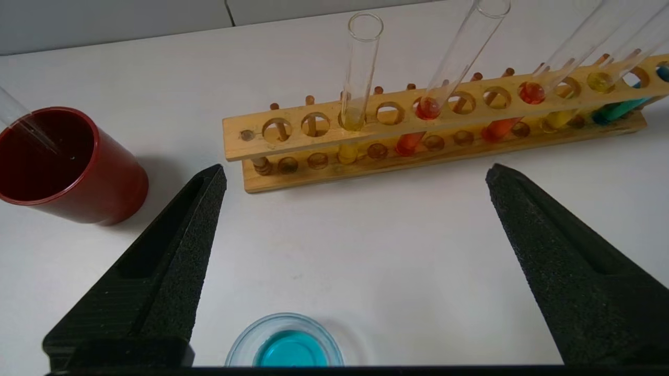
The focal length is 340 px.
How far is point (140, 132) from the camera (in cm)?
36.2
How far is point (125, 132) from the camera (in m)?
0.362
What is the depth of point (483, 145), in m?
0.341
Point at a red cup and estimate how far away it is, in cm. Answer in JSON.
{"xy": [62, 165], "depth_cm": 30.4}
